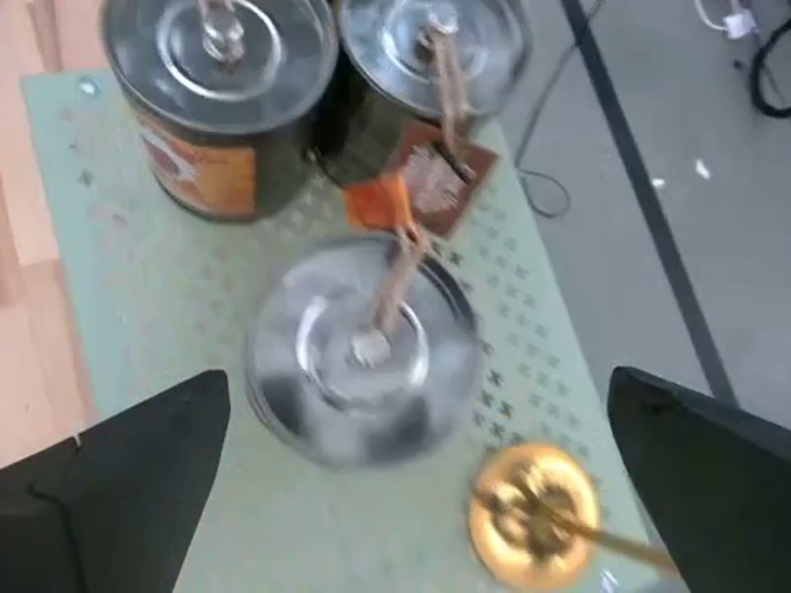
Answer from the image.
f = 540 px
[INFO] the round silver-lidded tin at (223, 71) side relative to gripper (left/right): left
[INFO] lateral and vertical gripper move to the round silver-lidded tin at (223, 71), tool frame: left 6.1cm; up 6.5cm
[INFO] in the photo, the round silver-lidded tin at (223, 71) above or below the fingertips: above
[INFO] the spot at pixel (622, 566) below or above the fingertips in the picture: below
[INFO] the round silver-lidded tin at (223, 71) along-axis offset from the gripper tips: 9.9cm
